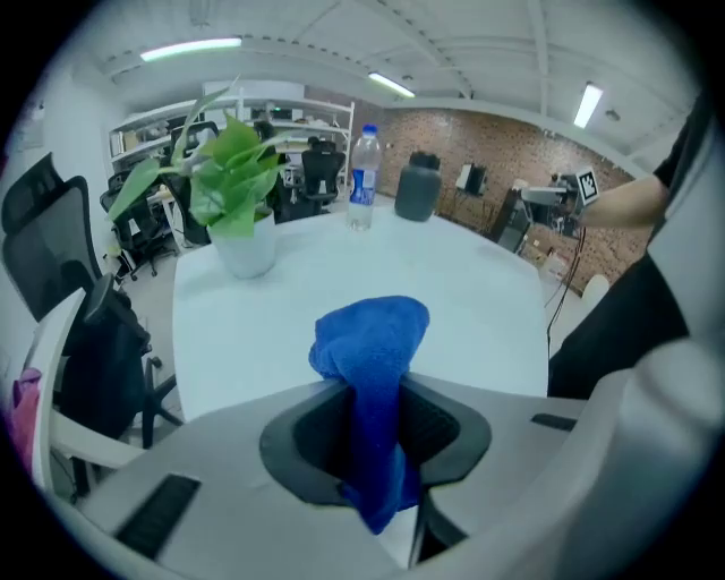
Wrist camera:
Query: The spot at (337,233) or the spot at (270,237), farther from camera?
Result: The spot at (337,233).
Query: How much distance separates the camera from the blue cloth near (370,340)? Write numbers in words.
Result: Ten centimetres.
Query: Estimate the camera's range to the spot at (229,202). Write numbers in words.
Result: Seventeen centimetres.
Query: Say which is more distant from the camera: the spot at (326,187) or the spot at (493,205).
Result: The spot at (493,205).
Query: Along the viewing direction, how far away is the spot at (465,141)? Write numbers in words.
Result: Two hundred sixty-one centimetres.
Query: What depth would a depth sensor at the camera report for the spot at (419,170)? Write numbers in words.
Result: Forty-four centimetres.
